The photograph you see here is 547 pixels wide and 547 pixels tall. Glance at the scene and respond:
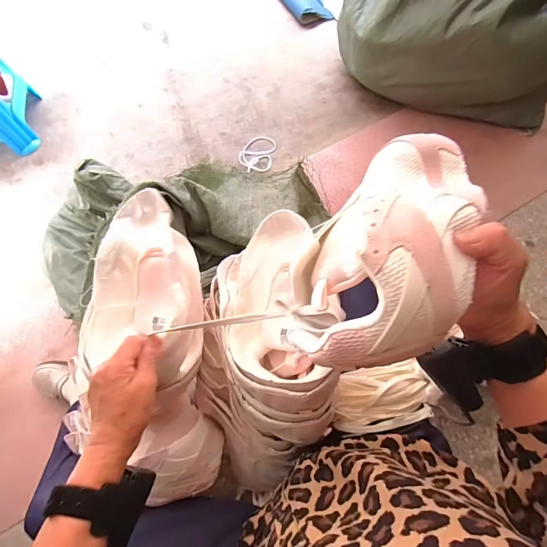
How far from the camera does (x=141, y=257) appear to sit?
1.531ft

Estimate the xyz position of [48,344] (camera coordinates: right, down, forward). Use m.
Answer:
(-0.614, 0.193, 0.962)

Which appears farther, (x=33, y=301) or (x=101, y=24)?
(x=101, y=24)

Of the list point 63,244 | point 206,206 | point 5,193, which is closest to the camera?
point 206,206

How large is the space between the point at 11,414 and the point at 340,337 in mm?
1012

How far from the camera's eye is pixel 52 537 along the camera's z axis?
0.882 feet

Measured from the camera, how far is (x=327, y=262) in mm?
278

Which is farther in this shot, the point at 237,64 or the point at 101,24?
the point at 101,24

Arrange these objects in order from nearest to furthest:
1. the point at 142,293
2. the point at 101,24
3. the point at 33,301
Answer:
1. the point at 142,293
2. the point at 33,301
3. the point at 101,24

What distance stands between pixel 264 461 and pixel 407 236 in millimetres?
403

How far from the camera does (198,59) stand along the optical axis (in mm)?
1416

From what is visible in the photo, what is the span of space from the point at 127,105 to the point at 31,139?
350mm

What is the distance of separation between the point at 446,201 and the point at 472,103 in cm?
110.1

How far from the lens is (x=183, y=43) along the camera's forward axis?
4.691ft

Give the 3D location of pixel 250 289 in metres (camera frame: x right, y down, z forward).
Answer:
(-0.032, 0.022, 0.502)

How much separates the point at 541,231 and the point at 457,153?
1.04 meters

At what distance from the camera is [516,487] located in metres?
0.29

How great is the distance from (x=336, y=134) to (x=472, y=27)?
0.47 meters

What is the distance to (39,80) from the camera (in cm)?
134.0

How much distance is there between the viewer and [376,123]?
120.8 centimetres

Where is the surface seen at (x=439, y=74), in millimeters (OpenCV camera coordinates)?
(504, -600, 1023)

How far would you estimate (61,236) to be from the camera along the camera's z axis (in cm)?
88.5
